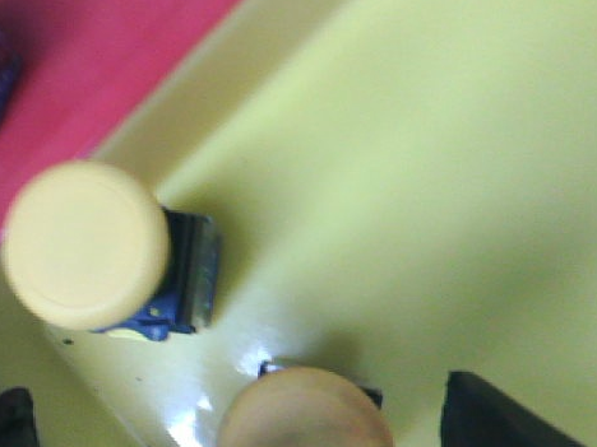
The yellow tray at (411, 145) is out of line with the gripper, and to fix that it must be moved in the image to the left.
The correct sideways move for the gripper to avoid the yellow button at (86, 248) is to the right.
The way the yellow button must go, vertically in the frame, to land at the yellow tray at (411, 145) is up.
the yellow button is the destination; in depth from the camera, the yellow tray at (411, 145) goes closer
